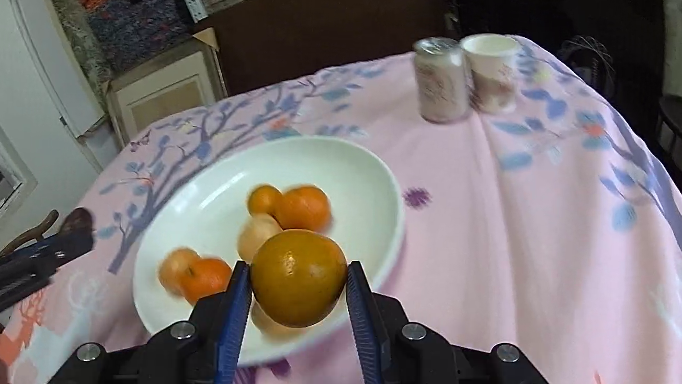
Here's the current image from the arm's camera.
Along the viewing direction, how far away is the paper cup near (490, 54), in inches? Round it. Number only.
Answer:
11
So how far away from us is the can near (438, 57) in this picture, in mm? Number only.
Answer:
309
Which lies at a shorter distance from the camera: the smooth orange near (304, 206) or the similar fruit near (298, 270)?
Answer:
similar fruit
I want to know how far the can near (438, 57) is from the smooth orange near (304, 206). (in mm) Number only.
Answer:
221
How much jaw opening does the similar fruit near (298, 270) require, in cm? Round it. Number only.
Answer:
4
